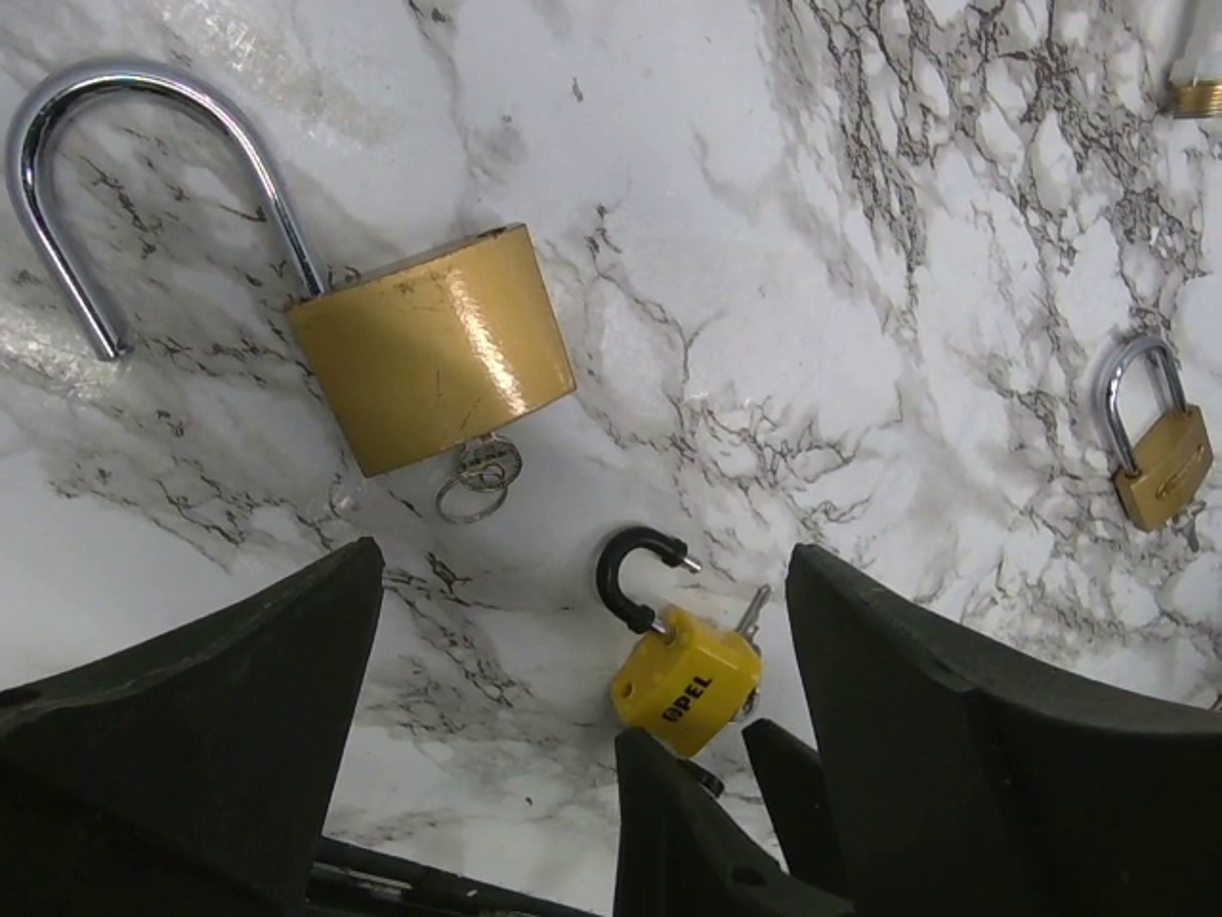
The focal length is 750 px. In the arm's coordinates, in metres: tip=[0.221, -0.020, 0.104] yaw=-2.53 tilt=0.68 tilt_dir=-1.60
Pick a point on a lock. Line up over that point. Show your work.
Lock: pixel (434, 352)
Where the gripper would land: (462, 437)
Offset right in the image ≈ -0.010 m
Offset up in the image ≈ 0.030 m
Image right, in the arm's axes = (cos(yaw), sin(yaw)) = (cos(-2.53), sin(-2.53)) = (-0.819, -0.574)
Image up, in the arm's axes = (-sin(yaw), cos(yaw)) = (0.574, -0.819)
Move = offset right · image right + offset up · image up = -0.010 · (-0.819, -0.574) + 0.030 · (0.574, -0.819) = (0.025, -0.019) m
Goal = tip + move = (0.221, -0.020) + (0.025, -0.019) = (0.246, -0.039) m
Length of the move = √(0.025² + (-0.019)²) = 0.031 m
Lined up before moving (within 0.02 m)? 0.031 ≥ 0.02, so no
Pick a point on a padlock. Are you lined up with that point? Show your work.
Padlock: pixel (1159, 476)
Where the gripper would land: (462, 437)
Offset right in the image ≈ 0.358 m
Offset up in the image ≈ -0.066 m
Image right, in the arm's axes = (cos(yaw), sin(yaw)) = (cos(-2.53), sin(-2.53)) = (-0.819, -0.574)
Image up, in the arm's axes = (-sin(yaw), cos(yaw)) = (0.574, -0.819)
Move = offset right · image right + offset up · image up = 0.358 · (-0.819, -0.574) + (-0.066) · (0.574, -0.819) = (-0.331, -0.151) m
Goal = tip + move = (0.221, -0.020) + (-0.331, -0.151) = (-0.110, -0.171) m
Length of the move = √((-0.331)² + (-0.151)²) = 0.364 m
Lined up (within 0.02 m)? 0.364 ≥ 0.02, so no
